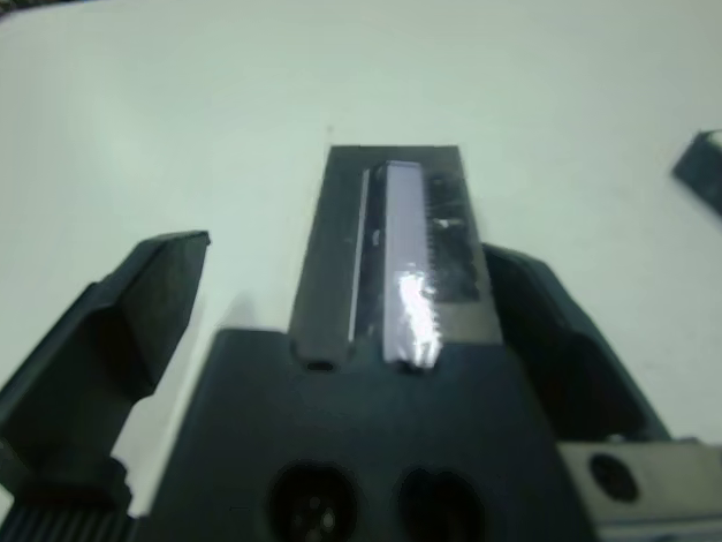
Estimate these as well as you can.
Measured from the camera, the farther of the point at [389, 22] and the point at [678, 193] is the point at [389, 22].
Measured from the camera, the farther of the point at [131, 135] and the point at [494, 19] is the point at [494, 19].
Measured from the camera, the farther of the point at [343, 38] and the point at [709, 99] is the point at [343, 38].
The point at [27, 57] lies at roughly 23.9 centimetres from the camera.
The estimated distance from the point at [494, 19] to the point at [343, 38] is 10.9 centimetres.
The distance separating the point at [709, 99] and the point at [27, 57] is roughly 44.8 centimetres.
